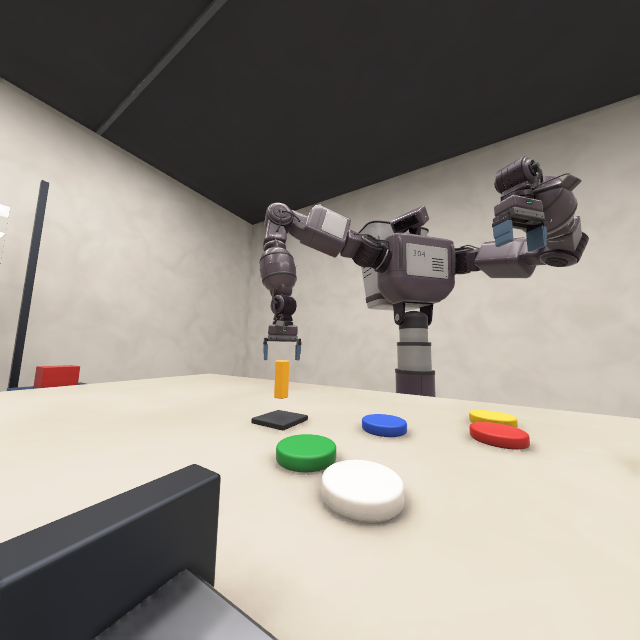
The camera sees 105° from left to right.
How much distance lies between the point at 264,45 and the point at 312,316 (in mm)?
3137

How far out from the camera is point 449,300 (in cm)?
315.6

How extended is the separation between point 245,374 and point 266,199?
3.302 meters

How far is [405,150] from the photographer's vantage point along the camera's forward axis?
3220 mm

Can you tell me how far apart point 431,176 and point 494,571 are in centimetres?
421.5

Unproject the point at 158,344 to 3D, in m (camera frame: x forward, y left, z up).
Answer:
(3.539, 2.330, -0.353)

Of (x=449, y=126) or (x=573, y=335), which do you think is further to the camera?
(x=449, y=126)

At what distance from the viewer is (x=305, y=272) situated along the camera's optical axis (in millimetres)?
4388

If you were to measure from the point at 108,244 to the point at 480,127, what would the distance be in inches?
186.28

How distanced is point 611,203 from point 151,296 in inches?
217.24

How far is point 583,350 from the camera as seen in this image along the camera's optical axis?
248.4 cm

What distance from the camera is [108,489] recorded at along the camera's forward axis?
18.6cm

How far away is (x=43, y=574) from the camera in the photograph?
0.060 metres

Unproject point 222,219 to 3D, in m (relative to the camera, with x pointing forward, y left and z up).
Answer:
(4.589, 1.824, 1.880)

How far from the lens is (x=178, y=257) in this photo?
12.616ft

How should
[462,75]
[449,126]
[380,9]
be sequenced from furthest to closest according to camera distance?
[449,126]
[462,75]
[380,9]

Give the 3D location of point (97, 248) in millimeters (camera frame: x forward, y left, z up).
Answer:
(2996, 2717, 873)

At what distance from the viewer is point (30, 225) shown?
2.537 meters

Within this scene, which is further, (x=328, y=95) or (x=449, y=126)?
(x=449, y=126)

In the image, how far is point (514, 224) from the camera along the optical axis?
24.76 inches

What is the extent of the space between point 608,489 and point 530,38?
11.340ft

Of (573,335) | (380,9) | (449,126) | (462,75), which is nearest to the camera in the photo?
(380,9)
